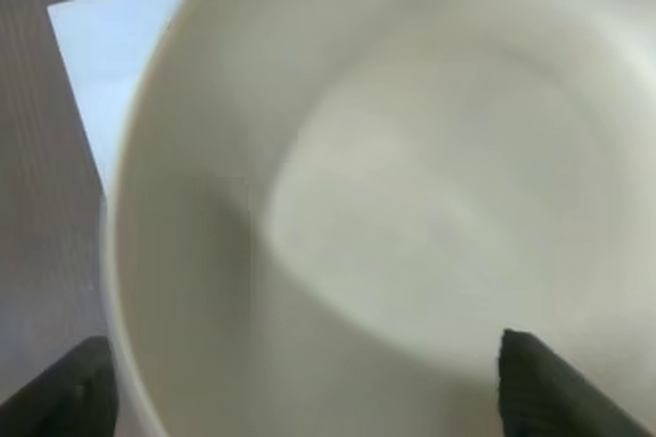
hand lateral shift for the white bowl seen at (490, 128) (cm): right by 6.7
camera range to the white bowl (cm): 22.0
